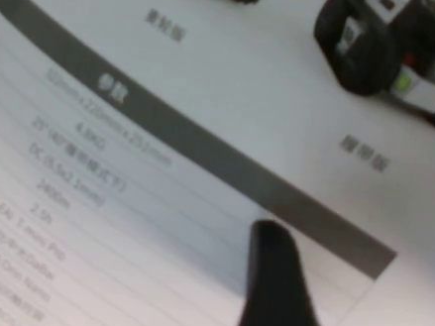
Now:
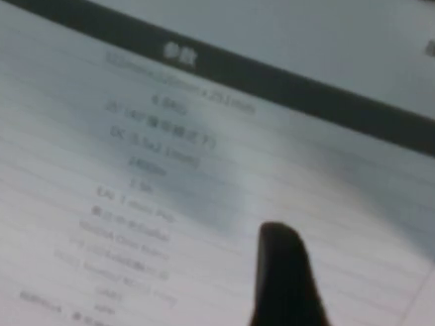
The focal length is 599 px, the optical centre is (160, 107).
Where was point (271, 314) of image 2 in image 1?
on the gripper
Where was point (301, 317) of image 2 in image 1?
on the gripper
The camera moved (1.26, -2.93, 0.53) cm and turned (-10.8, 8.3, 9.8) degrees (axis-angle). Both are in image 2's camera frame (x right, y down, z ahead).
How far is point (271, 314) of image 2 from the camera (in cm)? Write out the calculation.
Match in image 1: it moves with the camera, so can't triangulate
Depth ≈ 8.5 cm
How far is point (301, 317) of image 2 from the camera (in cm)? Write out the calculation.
Match in image 1: it moves with the camera, so can't triangulate
Depth ≈ 8.4 cm
